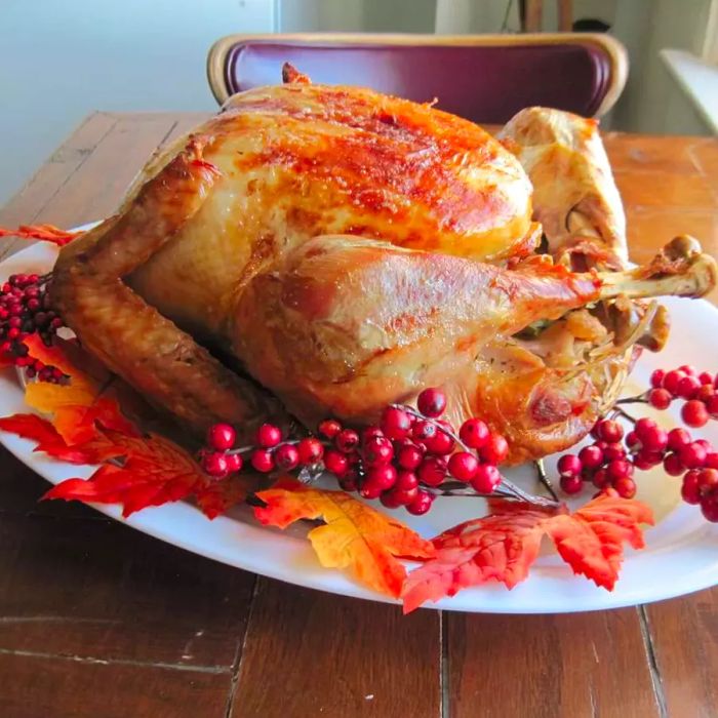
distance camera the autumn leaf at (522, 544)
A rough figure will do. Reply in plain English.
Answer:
The camera is separated from the autumn leaf at (522, 544) by 0.64 m.
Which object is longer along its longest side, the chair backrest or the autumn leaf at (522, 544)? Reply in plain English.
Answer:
Going by longest dimension, the larger of the chair backrest and the autumn leaf at (522, 544) is the chair backrest.
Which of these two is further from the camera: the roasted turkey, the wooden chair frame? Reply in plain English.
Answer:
Seen from the camera, of the roasted turkey and the wooden chair frame the further one is the wooden chair frame.
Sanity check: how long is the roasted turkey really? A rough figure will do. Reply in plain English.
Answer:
The maximum extent of the roasted turkey is roughly 0.37 m.
